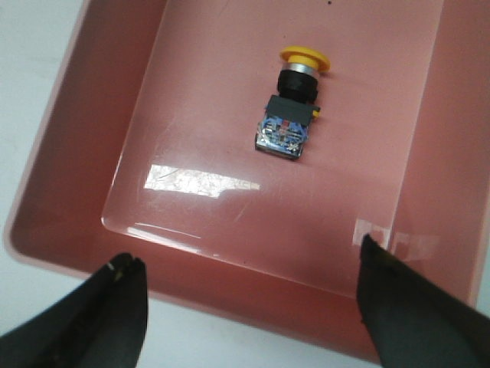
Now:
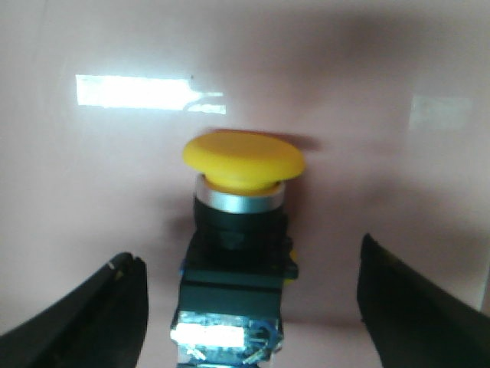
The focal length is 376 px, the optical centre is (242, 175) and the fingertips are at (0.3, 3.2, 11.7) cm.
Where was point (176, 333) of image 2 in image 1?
[260, 126]
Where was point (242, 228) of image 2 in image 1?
[301, 79]
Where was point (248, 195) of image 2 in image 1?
[307, 66]
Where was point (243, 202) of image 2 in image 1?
[304, 68]
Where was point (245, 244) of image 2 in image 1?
[300, 88]
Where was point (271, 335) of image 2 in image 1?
[303, 135]
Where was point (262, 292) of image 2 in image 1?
[303, 111]
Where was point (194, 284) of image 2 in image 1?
[274, 102]
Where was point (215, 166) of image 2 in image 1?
[296, 48]
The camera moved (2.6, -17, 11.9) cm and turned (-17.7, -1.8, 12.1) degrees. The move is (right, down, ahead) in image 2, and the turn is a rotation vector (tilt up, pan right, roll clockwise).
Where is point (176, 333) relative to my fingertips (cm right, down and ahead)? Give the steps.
Same point in image 1: (260, 126)
Lens distortion: small
With the camera's turn undone = (260, 126) rotated by (17.7, 1.8, -12.1) degrees = (249, -5)
Parallax in y = -5 - 333 = -338 px
Pixels from centre = -5 - 175 = -180 px
Depth = (focal length * move down - pixels from centre * move ahead) / parallax = (376 * (-17) - (-180) * 11.9) / (-338) = (-6392 - (-2142)) / (-338) = -4250 / (-338) = 12.6 cm
Right of the camera = (x - centre x) * depth / focal length = (176 - 242) * 12.6 / 376 = -2.2 cm
Down from the camera = (y - centre y) * depth / focal length = (333 - 175) * 12.6 / 376 = 5.3 cm
From the fingertips = (right, down, depth) - fingertips = (-2.2, 5.3, 12.6) - (0.3, 3.2, 11.7) = (-2.5, 2.1, 0.9) cm
Would the fingertips close on that exact spot? no
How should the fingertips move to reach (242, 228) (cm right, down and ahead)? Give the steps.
Same point in image 1: (301, 79)
Lens distortion: small
With the camera's turn undone = (301, 79) rotated by (17.7, 1.8, -12.1) degrees = (285, -74)
Parallax in y = -74 - 228 = -302 px
Pixels from centre = -74 - 175 = -249 px
Depth = (focal length * move down - pixels from centre * move ahead) / parallax = (376 * (-17) - (-249) * 11.9) / (-302) = (-6392 - (-2963.1)) / (-302) = -3428.9 / (-302) = 11.4 cm
Right of the camera = (x - centre x) * depth / focal length = (242 - 242) * 11.4 / 376 = 0.0 cm
Down from the camera = (y - centre y) * depth / focal length = (228 - 175) * 11.4 / 376 = 1.6 cm
From the fingertips = (right, down, depth) - fingertips = (0.0, 1.6, 11.4) - (0.3, 3.2, 11.7) = (-0.3, -1.6, -0.3) cm
Would the fingertips close on that exact spot? maybe
